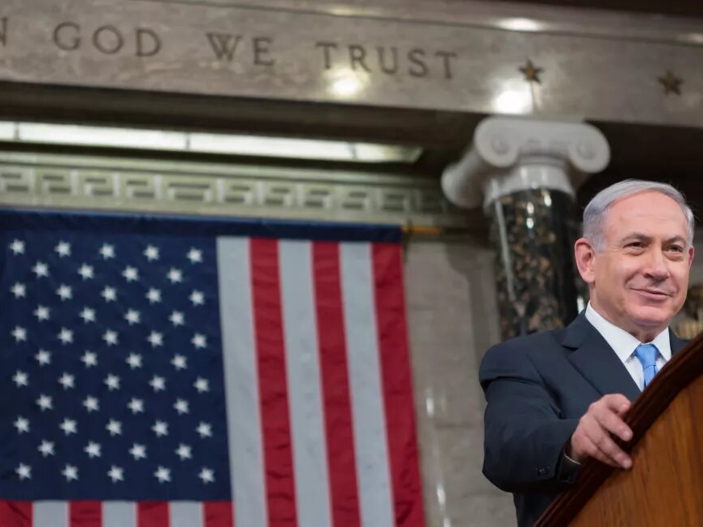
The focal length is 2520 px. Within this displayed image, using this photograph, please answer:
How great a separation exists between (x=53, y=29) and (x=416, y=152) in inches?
124

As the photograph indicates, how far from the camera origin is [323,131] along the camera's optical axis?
15.5 meters

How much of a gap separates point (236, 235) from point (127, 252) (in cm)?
75

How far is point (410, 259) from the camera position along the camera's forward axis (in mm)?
16334

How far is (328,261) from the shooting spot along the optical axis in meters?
15.7

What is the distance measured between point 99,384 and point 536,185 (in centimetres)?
287

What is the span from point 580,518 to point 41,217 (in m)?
10.2

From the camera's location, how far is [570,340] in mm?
5892

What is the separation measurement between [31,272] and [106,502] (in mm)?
1508

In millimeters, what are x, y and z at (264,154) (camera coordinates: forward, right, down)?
(16098, -557, -696)

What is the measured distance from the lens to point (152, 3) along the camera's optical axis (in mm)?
14554

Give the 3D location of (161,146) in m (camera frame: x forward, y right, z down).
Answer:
(15.70, -1.18, -0.73)

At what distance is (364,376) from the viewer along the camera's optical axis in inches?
606

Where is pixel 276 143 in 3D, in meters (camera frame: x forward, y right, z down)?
(16.07, -0.48, -0.77)

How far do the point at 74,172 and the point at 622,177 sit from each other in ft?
13.3

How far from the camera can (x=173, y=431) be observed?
1461cm

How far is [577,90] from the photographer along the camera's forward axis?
1576cm

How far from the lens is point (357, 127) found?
15438mm
